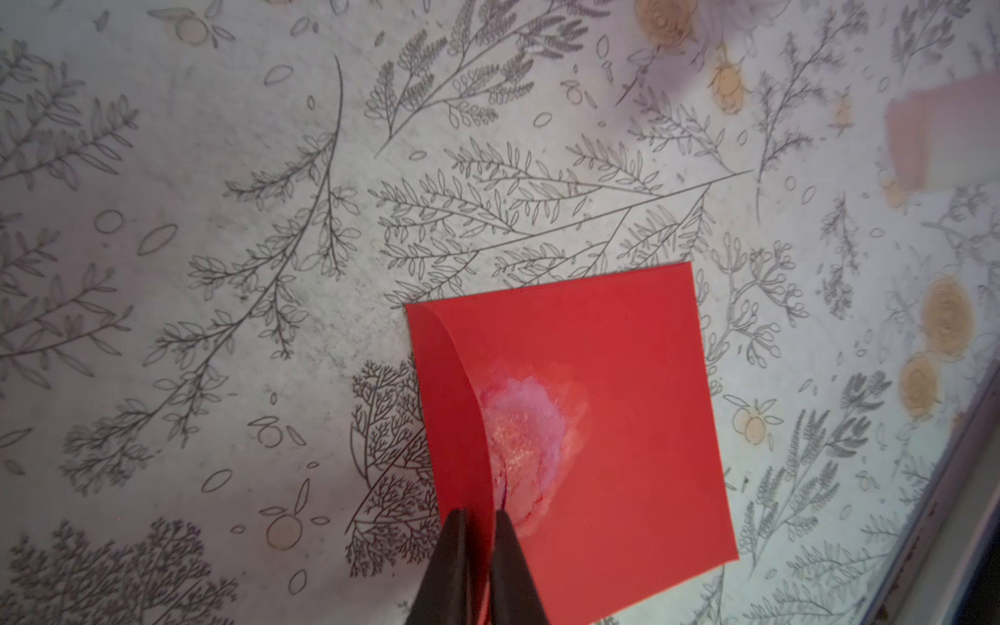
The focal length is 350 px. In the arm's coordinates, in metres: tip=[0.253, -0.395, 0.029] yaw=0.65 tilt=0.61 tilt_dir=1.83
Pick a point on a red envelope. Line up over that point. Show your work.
Red envelope: pixel (564, 380)
Going straight down, the gripper lands at: (475, 498)
Gap right in the picture ≈ 0.027 m
Gap up in the picture ≈ 0.035 m
Picture right, in the arm's axes = (cos(yaw), sin(yaw)) = (cos(0.65), sin(0.65)) = (0.796, 0.605)
Picture up, in the arm's axes = (-sin(yaw), cos(yaw)) = (-0.605, 0.796)
Move = gap right × picture right + gap up × picture up = 0.027 × (0.796, 0.605) + 0.035 × (-0.605, 0.796) = (0.000, 0.044) m
Goal = tip + move = (0.253, -0.395) + (0.000, 0.044) = (0.253, -0.351) m
Distance to move = √(0.000² + 0.044²) = 0.044 m
Lined up already (within 0.02 m)? 0.044 ≥ 0.02, so no
